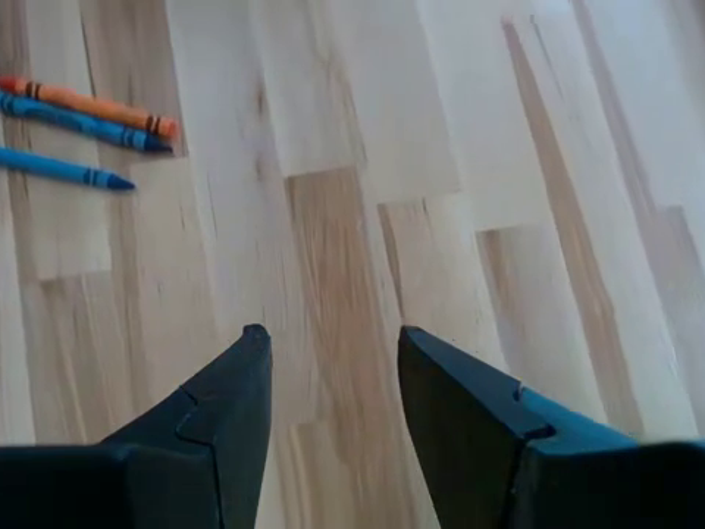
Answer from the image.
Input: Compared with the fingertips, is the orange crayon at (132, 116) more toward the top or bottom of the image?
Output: Top.
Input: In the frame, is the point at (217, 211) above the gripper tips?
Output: Yep.
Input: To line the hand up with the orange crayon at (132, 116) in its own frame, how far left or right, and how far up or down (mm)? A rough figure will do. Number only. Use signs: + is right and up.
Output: [-91, 42]
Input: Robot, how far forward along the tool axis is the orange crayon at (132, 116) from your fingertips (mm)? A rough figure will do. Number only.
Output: 147
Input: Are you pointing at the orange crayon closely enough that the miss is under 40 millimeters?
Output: Nope.
